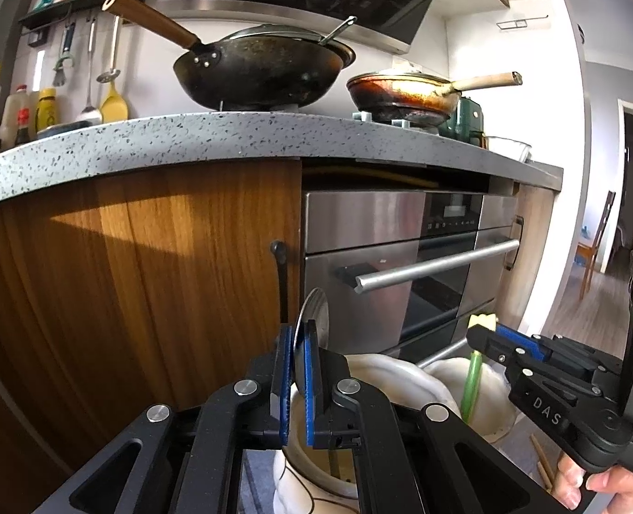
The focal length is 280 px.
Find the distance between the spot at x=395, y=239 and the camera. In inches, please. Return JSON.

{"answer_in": 15.9}

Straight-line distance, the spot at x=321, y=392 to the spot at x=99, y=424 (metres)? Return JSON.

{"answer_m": 0.418}

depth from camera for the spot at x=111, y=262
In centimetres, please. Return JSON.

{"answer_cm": 23.1}

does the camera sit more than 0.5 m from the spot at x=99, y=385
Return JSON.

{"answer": false}

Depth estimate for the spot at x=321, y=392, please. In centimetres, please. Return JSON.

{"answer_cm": 7.8}

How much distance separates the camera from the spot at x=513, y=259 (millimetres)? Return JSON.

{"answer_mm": 661}

